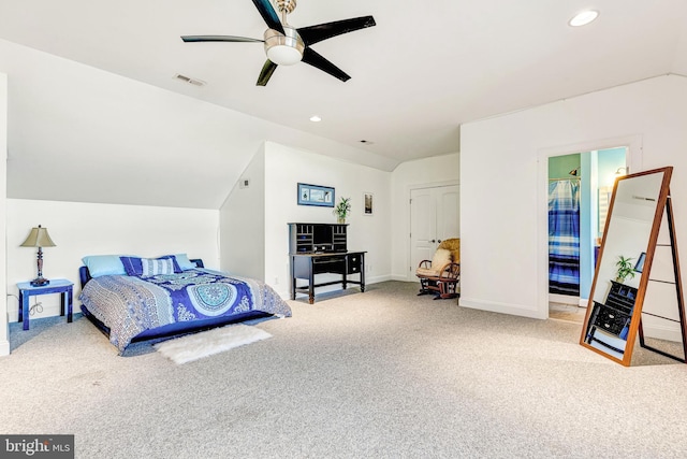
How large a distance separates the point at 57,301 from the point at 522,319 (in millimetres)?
5953

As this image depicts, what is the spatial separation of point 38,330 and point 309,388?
343 cm

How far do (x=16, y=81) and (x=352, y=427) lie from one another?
411 centimetres

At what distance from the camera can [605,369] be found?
107 inches

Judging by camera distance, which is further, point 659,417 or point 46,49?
point 46,49

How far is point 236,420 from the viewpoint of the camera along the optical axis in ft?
6.54

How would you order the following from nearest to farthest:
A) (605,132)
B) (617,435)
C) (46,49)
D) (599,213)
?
(617,435)
(46,49)
(605,132)
(599,213)

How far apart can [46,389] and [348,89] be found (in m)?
3.67

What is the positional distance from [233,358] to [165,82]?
287cm

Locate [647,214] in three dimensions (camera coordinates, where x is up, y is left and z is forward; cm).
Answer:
(13, -271, 302)

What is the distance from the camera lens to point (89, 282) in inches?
170

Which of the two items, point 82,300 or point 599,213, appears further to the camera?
point 599,213

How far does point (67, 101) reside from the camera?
137 inches

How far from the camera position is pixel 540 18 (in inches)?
98.5

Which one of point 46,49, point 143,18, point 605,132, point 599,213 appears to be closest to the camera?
point 143,18

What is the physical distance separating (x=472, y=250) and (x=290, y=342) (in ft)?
9.52

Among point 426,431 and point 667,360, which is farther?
point 667,360

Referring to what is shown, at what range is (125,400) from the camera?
223cm

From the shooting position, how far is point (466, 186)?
492 cm

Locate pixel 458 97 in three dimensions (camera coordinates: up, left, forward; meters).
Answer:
(1.54, -1.35, 3.96)

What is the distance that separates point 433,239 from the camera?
6.98m

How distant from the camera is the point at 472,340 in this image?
344 cm

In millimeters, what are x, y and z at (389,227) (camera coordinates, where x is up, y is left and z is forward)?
(48, -1024, 7617)
